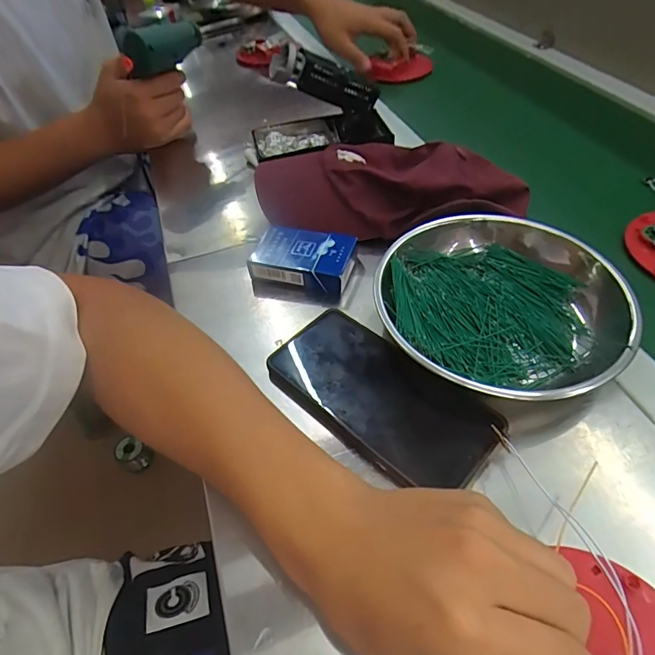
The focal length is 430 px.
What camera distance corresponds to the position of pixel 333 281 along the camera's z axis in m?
0.37

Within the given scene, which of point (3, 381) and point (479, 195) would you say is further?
point (479, 195)

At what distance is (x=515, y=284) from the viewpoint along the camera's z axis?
0.37 meters

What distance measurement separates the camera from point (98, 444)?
1.05 meters

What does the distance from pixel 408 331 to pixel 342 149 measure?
236 mm

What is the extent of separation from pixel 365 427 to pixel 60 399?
0.19 m

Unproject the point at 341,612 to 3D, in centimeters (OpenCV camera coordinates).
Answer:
(0.7, 13.4, 20.0)

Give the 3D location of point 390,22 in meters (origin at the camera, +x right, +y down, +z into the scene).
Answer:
(0.106, -0.511, 0.721)

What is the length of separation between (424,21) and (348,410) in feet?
3.18

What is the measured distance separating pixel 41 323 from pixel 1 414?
0.178 feet

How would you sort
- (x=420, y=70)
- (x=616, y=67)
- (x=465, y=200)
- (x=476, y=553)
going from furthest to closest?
(x=616, y=67), (x=420, y=70), (x=465, y=200), (x=476, y=553)

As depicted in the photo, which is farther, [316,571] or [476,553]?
[316,571]

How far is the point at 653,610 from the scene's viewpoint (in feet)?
0.70

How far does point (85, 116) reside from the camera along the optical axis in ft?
1.86

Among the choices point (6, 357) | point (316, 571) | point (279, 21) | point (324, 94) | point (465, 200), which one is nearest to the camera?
point (316, 571)

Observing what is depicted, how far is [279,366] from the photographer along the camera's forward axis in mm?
322

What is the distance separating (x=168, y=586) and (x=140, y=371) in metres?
0.19

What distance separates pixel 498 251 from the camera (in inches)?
15.40

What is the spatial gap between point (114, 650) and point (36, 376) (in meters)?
0.21

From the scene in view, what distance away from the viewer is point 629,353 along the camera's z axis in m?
0.29

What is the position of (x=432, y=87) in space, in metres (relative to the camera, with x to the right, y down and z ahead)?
(0.182, -0.416, 0.744)

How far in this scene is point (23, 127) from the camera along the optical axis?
626 mm

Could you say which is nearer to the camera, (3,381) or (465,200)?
(3,381)
